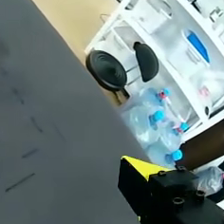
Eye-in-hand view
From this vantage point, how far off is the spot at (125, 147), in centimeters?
Its depth is about 46.9 centimeters.
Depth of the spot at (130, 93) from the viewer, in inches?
Depth: 57.0 inches.
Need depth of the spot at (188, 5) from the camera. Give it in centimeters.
I'd estimate 116.5 centimeters.
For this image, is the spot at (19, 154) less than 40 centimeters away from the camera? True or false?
true
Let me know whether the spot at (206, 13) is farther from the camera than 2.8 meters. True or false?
false
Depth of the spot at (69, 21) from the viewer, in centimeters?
187.5 centimeters.
